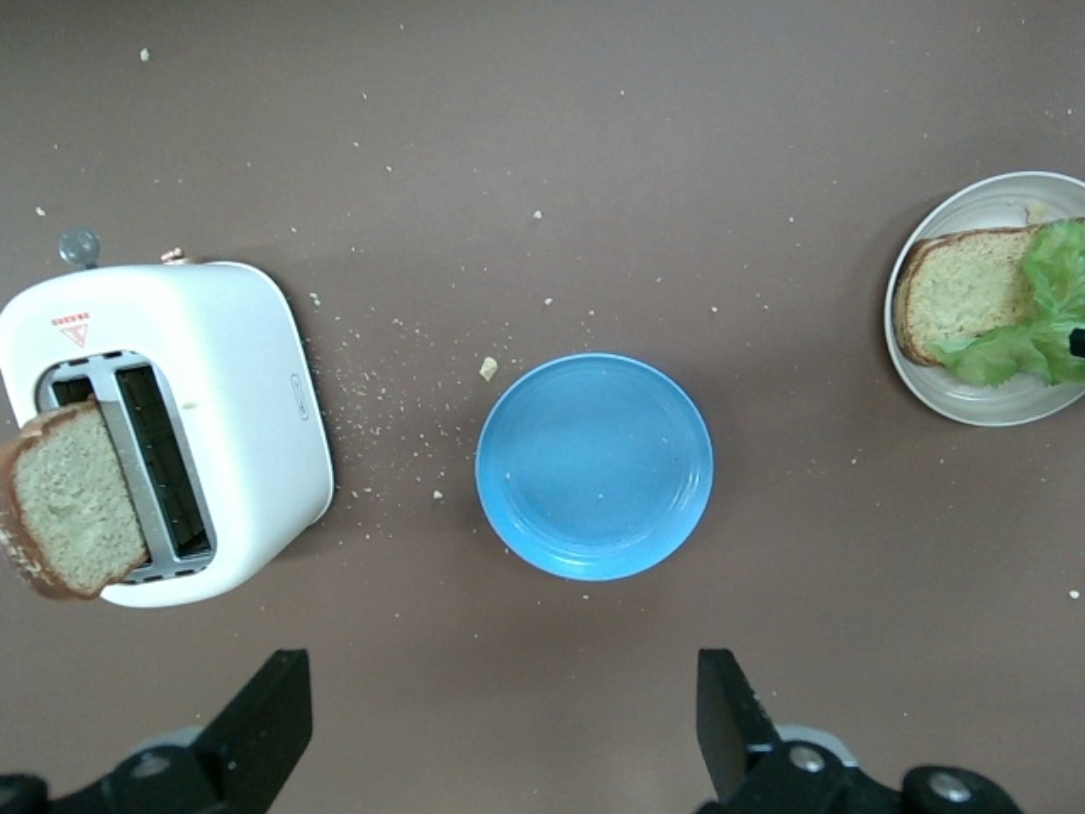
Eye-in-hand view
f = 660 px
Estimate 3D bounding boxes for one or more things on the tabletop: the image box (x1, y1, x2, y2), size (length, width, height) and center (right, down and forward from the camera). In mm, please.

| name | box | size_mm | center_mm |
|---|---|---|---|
| blue plate | [476, 353, 714, 580] | [192, 189, 19] | [44, 52, 560] |

